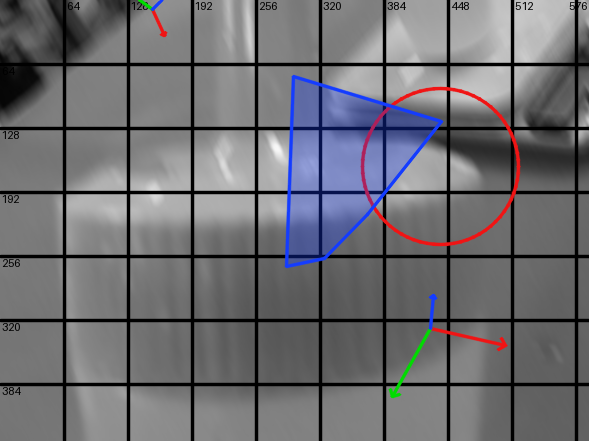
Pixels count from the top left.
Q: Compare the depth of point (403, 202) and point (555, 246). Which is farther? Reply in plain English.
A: Comparing point (403, 202) with point (555, 246), the object at greater depth is point (555, 246).
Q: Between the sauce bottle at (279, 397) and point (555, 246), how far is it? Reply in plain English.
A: Straight-line distance, point (555, 246) to the sauce bottle at (279, 397): 327 millimetres.
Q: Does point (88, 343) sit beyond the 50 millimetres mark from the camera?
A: yep
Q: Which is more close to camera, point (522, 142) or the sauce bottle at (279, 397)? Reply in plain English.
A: In the depth comparison of point (522, 142) and the sauce bottle at (279, 397), the closer one is the sauce bottle at (279, 397).
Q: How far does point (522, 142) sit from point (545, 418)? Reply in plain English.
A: The straight-line distance between point (545, 418) and point (522, 142) is 176 millimetres.
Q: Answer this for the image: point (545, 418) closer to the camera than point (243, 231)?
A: nope
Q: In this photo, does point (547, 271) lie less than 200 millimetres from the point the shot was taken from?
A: nope
